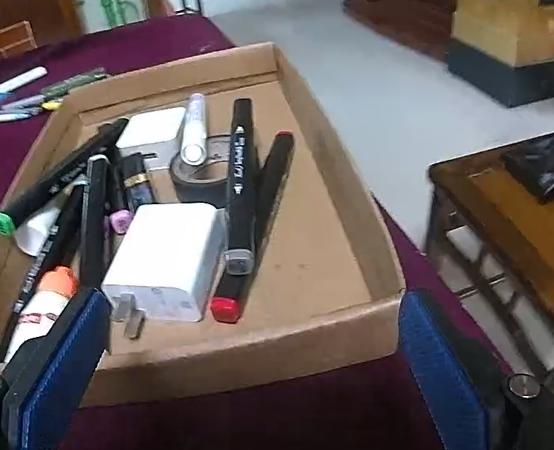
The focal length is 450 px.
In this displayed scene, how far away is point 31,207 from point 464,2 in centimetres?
218.2

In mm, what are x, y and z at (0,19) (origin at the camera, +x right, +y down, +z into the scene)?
(-766, -555, 974)

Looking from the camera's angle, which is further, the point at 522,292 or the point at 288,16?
the point at 288,16

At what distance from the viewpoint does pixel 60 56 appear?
58.4 centimetres

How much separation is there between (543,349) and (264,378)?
0.61 meters

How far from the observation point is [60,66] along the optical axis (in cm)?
55.1

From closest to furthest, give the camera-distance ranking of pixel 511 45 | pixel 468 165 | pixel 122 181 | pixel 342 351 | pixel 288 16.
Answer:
pixel 342 351 < pixel 122 181 < pixel 468 165 < pixel 511 45 < pixel 288 16

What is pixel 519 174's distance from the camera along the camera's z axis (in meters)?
0.68

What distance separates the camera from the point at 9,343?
188 millimetres

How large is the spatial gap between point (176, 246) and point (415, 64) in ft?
7.72

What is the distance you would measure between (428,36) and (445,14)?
0.855 ft

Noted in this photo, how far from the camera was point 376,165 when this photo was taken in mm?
1584

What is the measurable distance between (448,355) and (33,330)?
17.5 cm

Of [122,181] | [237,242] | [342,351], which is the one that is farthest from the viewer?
[122,181]

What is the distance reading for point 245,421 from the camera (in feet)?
0.57

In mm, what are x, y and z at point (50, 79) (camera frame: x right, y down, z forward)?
(-301, -190, 520)

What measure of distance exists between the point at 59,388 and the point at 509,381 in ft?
0.29

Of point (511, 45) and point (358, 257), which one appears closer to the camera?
point (358, 257)

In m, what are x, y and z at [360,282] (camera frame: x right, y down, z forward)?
(0.040, 0.028, 0.213)

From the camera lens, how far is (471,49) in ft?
6.25

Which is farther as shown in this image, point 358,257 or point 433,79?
point 433,79

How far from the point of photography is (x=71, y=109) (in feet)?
1.24

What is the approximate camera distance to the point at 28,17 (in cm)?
101.6
